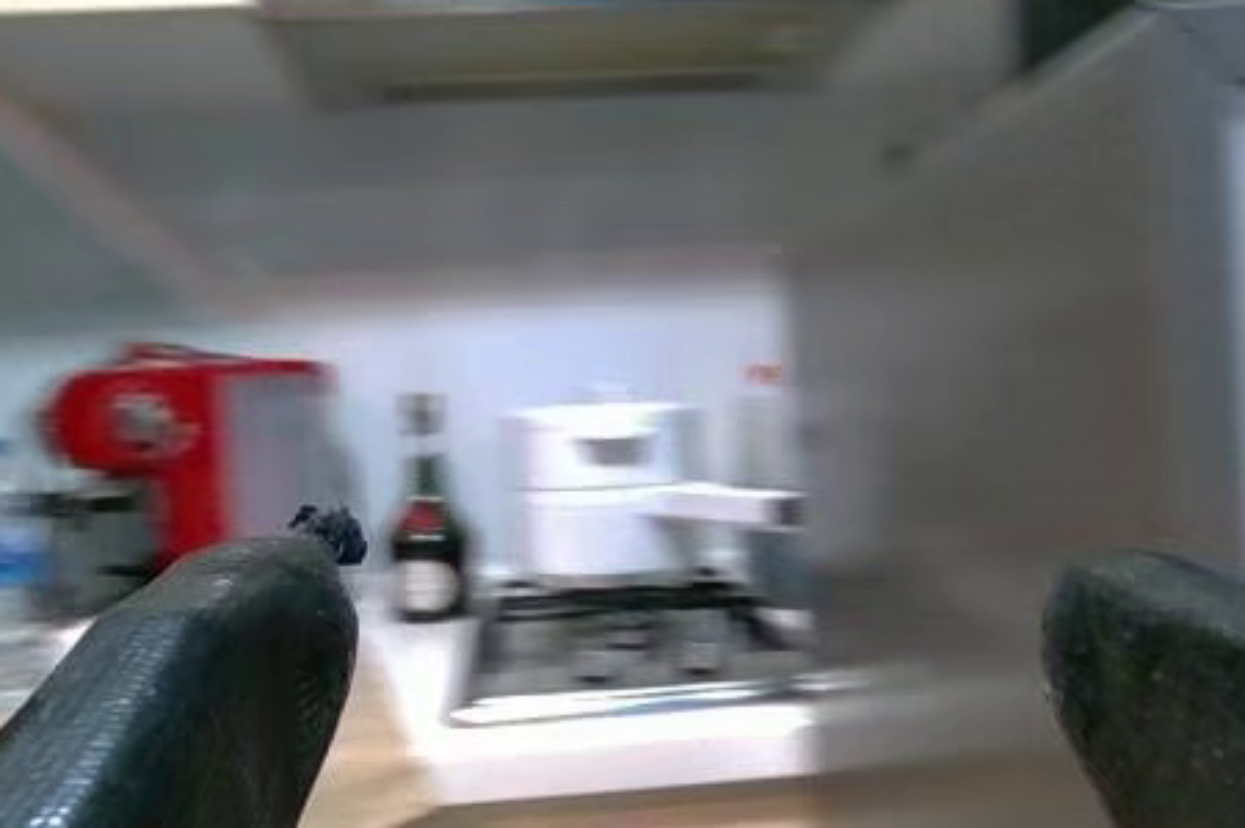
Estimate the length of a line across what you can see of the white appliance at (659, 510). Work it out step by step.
Actual span ≈ 16.3 cm
Endpoints: (651, 400), (664, 579)
Apparent span = √((664 - 651)² + (579 - 400)²) = 179 px
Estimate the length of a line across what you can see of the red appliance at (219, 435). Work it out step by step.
Actual span ≈ 21.3 cm
Endpoints: (91, 469), (326, 407)
Apparent span = √((326 - 91)² + (469 - 407)²) = 243 px
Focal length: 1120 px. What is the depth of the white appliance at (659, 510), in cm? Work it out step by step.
Depth = focal length × actual span / apparent span = 1120 × 16.3 / 179 = 102.0 cm
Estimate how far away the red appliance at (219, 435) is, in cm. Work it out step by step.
Depth = focal length × actual span / apparent span = 1120 × 21.3 / 243 = 98.2 cm
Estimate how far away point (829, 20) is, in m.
1.058
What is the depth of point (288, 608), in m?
0.086
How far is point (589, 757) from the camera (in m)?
0.717
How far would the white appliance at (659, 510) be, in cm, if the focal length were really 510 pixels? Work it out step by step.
Depth = focal length × actual span / apparent span = 510 × 16.3 / 179 = 46.4 cm
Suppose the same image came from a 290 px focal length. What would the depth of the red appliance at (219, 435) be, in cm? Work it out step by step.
Depth = focal length × actual span / apparent span = 290 × 21.3 / 243 = 25.4 cm
